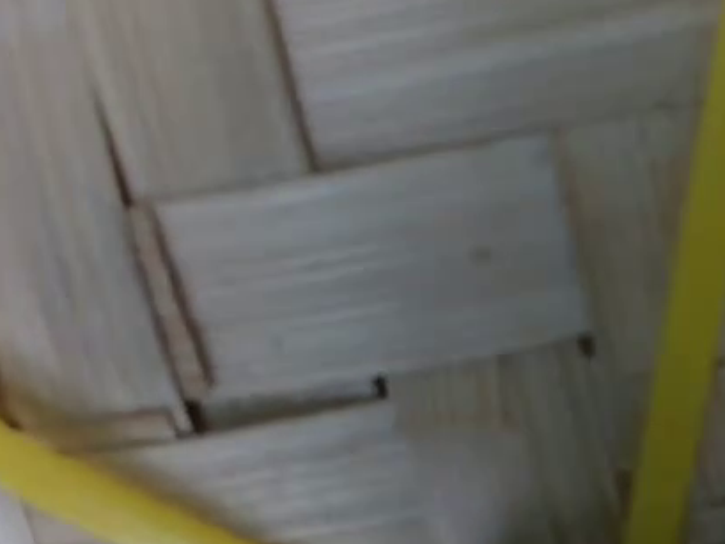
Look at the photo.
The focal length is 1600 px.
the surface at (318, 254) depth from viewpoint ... 110 mm
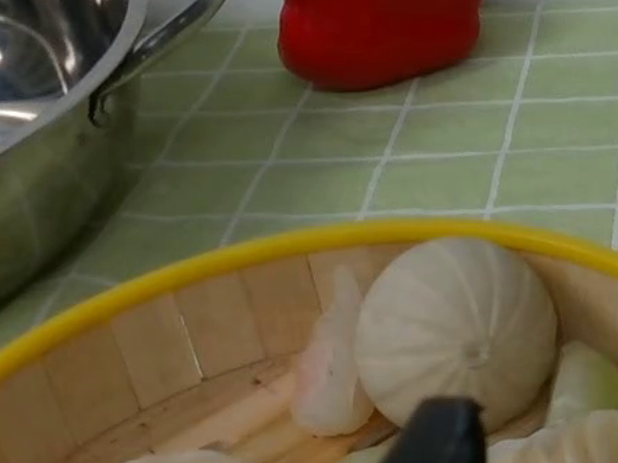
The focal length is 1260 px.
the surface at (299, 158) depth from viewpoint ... 513 mm
